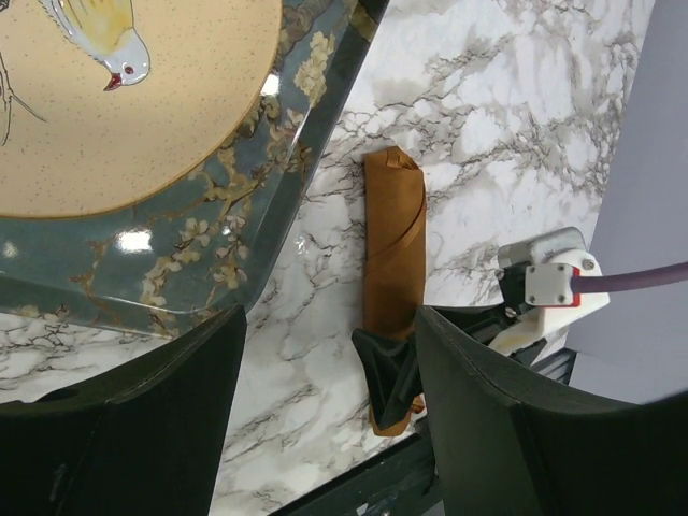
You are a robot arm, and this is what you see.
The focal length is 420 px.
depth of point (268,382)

0.319 meters

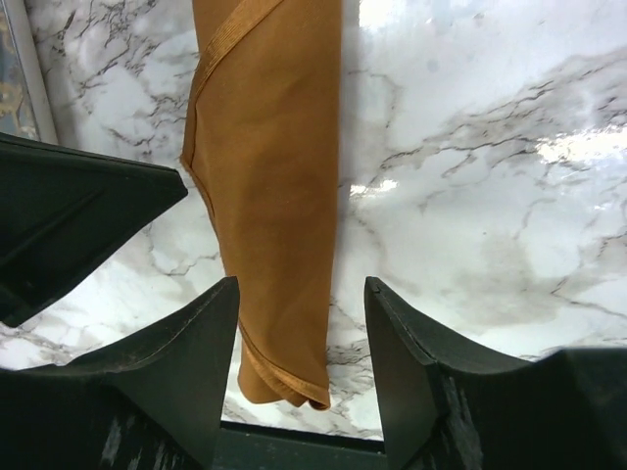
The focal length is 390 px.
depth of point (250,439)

0.329 meters

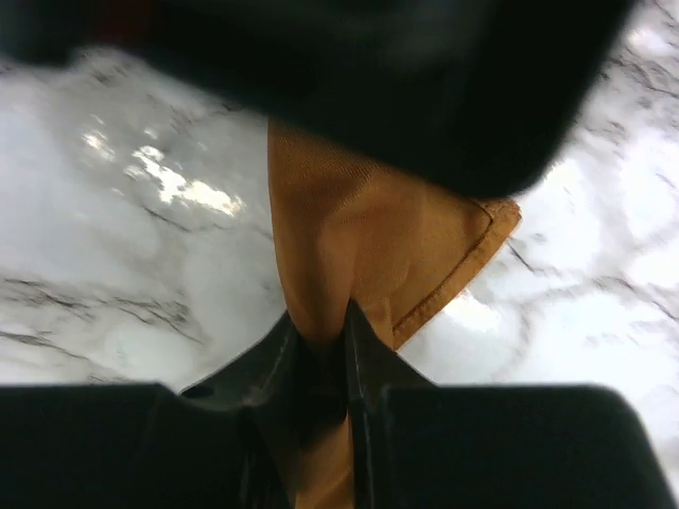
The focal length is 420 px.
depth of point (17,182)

0.136 meters

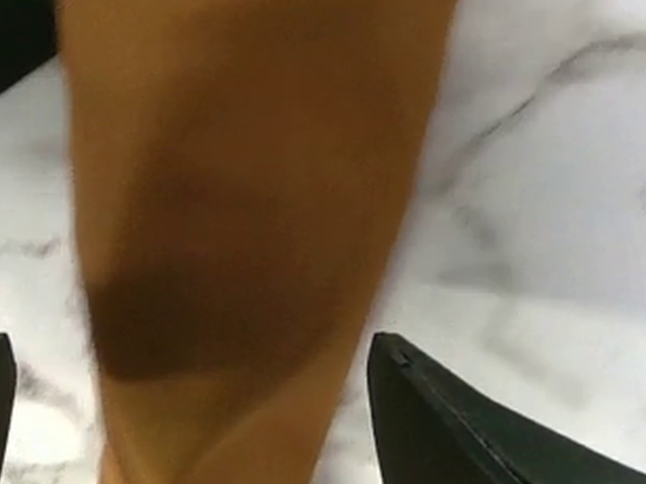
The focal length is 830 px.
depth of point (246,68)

0.121 meters

